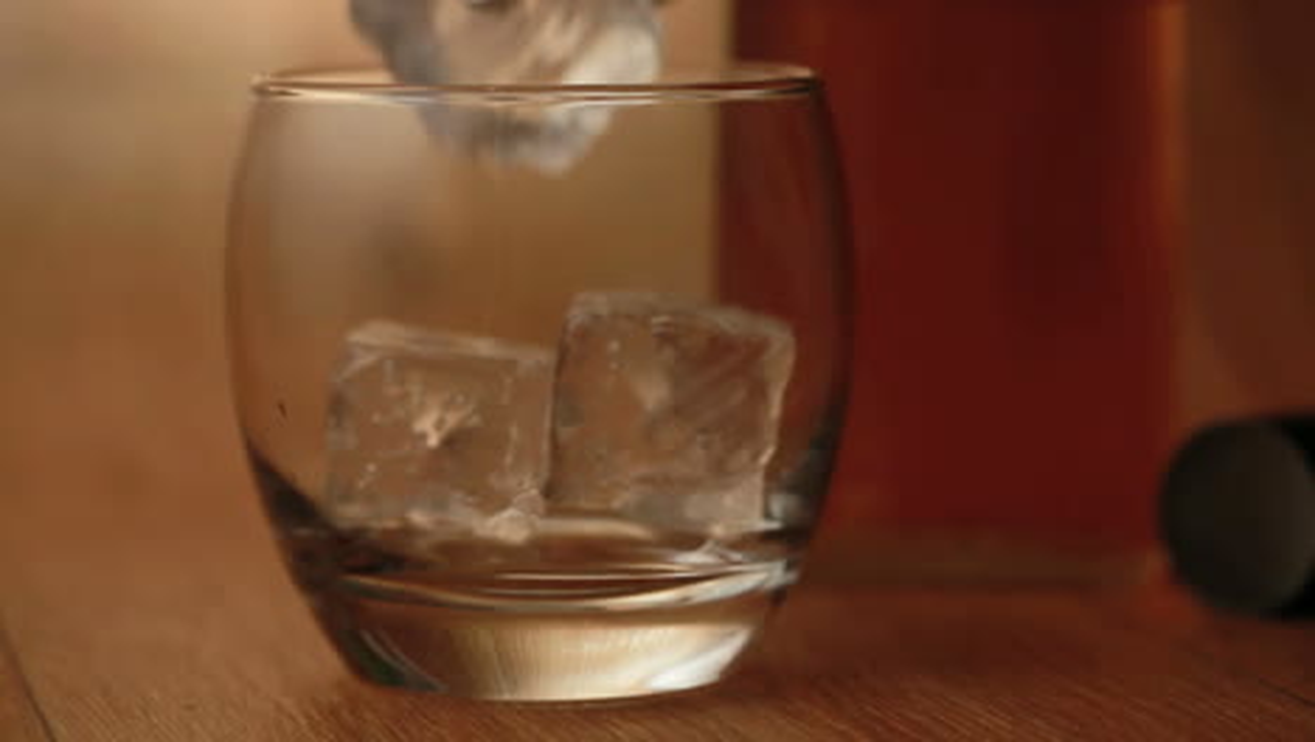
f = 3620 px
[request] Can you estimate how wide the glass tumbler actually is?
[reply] Around 8.9 centimeters.
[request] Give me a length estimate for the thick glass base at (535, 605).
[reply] Around 6.8 centimeters.
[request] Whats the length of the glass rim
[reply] Around 8.3 centimeters.
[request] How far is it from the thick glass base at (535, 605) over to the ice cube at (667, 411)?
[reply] Around 3.4 centimeters.
